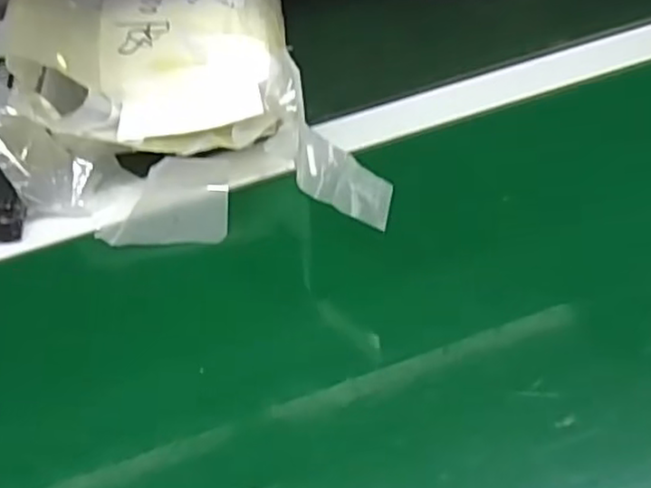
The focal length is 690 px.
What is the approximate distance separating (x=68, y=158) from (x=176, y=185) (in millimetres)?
83

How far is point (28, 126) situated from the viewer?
46.4 cm

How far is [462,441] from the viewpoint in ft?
1.217

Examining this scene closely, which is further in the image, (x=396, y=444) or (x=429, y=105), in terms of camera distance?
(x=429, y=105)

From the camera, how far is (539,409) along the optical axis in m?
0.387

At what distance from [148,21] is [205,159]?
0.134 meters

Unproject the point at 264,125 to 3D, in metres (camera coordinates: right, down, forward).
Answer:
(-0.043, -0.083, 0.476)

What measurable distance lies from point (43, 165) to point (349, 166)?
8.74 inches

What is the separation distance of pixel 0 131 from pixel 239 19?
7.76 inches

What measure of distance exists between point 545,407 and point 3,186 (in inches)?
14.77

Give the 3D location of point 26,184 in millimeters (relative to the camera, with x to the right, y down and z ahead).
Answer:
(-208, -42, 459)

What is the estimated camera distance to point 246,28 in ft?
1.699

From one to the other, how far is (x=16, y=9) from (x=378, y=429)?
0.384 metres

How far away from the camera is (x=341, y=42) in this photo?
60.3 centimetres

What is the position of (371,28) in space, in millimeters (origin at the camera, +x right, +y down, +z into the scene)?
(39, -193, 615)

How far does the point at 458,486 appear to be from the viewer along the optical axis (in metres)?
0.359

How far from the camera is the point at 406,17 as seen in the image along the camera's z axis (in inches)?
24.73

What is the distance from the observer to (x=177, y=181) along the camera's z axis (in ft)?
1.512

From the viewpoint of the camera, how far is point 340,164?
39.1 centimetres
